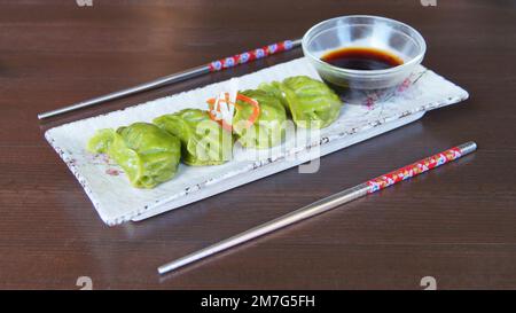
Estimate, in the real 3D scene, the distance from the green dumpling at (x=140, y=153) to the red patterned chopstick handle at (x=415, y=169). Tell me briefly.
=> Somewhere around 16.5 cm.
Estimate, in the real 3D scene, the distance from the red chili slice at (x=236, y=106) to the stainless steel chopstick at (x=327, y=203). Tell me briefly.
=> Somewhere around 8.6 cm.
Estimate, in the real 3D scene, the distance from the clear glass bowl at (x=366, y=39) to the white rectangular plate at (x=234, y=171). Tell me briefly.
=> Somewhere around 17.1 cm.
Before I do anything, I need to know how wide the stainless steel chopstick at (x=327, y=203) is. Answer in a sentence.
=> My estimate is 0.7 cm.
